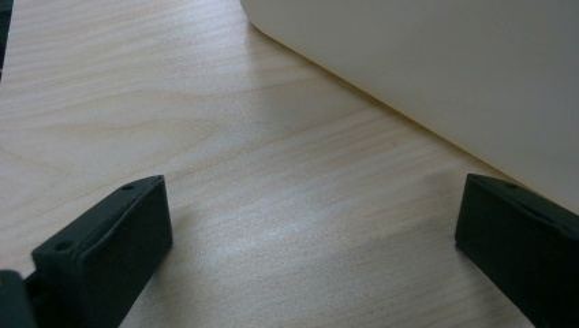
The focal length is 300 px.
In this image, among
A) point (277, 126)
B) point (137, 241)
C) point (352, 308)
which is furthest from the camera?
point (277, 126)

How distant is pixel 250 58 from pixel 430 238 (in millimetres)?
106

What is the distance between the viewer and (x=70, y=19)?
15.1cm

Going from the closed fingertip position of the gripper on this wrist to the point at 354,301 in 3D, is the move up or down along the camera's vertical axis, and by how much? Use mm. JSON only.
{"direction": "down", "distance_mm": 34}

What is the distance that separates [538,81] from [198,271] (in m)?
0.109

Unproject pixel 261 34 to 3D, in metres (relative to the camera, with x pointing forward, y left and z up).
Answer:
(0.146, 0.014, 0.064)

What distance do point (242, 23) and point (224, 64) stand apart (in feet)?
0.096

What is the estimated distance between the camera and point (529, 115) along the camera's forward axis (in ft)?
0.274

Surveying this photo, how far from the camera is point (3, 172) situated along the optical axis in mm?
110

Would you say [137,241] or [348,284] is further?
[348,284]

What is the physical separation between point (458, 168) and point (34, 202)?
0.153 metres

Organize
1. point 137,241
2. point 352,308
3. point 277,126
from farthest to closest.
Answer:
point 277,126 → point 352,308 → point 137,241

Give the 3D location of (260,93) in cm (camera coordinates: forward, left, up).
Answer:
(12.7, 1.3, 3.0)

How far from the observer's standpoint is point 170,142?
0.116 metres

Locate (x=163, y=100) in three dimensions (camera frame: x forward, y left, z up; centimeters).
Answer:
(12.6, 5.4, 2.7)

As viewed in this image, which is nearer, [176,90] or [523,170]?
[523,170]

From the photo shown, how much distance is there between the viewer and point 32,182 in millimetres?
108

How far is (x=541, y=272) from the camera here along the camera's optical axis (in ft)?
0.202

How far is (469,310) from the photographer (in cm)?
8.8

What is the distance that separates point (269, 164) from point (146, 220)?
50mm

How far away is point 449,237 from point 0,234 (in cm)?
15.1

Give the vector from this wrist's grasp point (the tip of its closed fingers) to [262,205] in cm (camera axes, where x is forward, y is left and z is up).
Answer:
(-1.0, 1.9, -0.7)

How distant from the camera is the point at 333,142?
0.378ft

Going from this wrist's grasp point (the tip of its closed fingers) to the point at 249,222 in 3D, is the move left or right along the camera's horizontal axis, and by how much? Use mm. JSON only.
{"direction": "left", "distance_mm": 23}

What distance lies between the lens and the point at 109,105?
0.124 m

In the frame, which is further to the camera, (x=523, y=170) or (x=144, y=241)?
(x=523, y=170)

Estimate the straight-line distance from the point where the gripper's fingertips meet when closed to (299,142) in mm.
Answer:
17
